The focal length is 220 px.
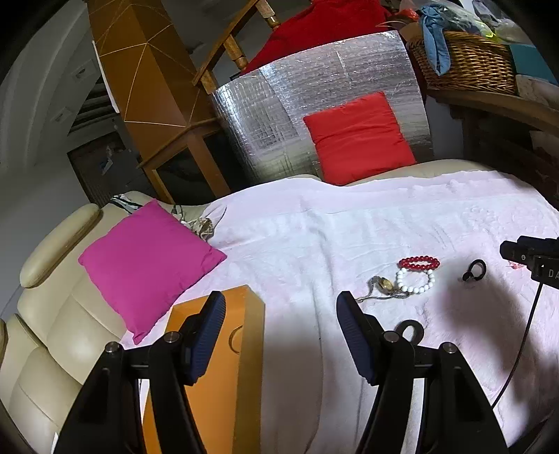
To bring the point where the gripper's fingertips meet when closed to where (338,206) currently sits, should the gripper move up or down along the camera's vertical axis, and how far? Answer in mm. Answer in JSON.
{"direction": "up", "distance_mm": 130}

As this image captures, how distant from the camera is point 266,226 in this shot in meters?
0.678

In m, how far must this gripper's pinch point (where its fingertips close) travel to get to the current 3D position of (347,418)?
0.209

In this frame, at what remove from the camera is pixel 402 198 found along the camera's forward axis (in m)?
0.490

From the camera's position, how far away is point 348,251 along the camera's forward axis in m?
0.429

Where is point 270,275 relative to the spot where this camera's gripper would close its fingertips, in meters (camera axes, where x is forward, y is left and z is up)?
(0.345, 0.019, -0.046)

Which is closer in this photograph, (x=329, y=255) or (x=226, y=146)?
(x=329, y=255)

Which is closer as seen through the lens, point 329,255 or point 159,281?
point 329,255

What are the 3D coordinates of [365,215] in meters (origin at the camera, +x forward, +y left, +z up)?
(0.507, -0.218, 0.061)

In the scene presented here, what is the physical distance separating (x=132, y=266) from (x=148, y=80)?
2.982 ft

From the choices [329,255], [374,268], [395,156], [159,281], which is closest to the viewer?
[374,268]

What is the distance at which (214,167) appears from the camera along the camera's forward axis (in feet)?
3.183

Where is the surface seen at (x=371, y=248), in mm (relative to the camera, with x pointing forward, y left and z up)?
(406, -187, -17)

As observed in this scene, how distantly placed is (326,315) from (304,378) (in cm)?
11.0

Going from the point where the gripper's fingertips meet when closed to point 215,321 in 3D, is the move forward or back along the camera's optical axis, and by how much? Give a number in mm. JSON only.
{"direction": "back", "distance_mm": 33}

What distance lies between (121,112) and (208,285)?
1123 mm

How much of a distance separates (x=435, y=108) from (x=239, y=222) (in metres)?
1.091

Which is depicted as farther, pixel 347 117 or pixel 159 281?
pixel 347 117

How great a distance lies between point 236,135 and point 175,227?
0.651 metres

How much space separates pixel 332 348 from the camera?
277mm

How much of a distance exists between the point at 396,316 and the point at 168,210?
930mm

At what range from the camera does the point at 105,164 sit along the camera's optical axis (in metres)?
3.130

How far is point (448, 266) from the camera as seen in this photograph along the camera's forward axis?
277mm

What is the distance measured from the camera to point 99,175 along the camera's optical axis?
307.3 cm

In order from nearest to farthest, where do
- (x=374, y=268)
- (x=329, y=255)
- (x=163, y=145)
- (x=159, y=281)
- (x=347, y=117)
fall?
1. (x=374, y=268)
2. (x=329, y=255)
3. (x=159, y=281)
4. (x=347, y=117)
5. (x=163, y=145)

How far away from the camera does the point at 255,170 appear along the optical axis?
114.7 centimetres

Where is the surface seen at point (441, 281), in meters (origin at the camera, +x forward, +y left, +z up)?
(0.266, -0.259, -0.067)
